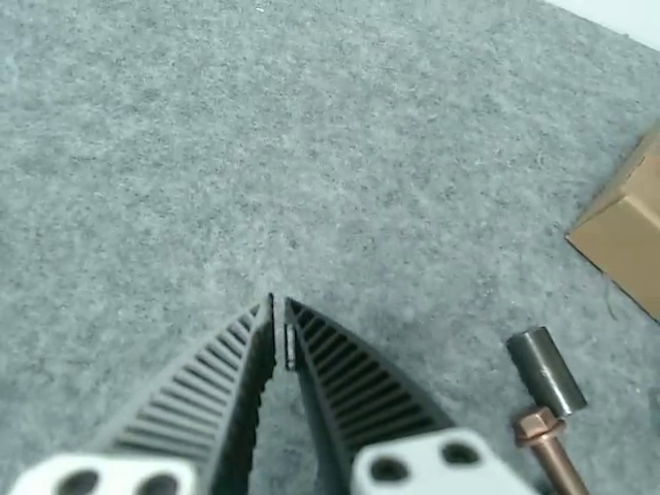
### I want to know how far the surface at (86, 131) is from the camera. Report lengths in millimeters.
The surface at (86, 131) sits about 186 mm away.

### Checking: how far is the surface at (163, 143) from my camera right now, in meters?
Estimated at 0.192 m.

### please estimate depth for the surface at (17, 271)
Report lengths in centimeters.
16.2 cm, roughly.

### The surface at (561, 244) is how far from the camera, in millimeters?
Looks like 226 mm.

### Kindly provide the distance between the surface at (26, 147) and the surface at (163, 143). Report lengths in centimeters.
It comes to 4.9 cm.

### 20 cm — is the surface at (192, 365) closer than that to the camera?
Yep.

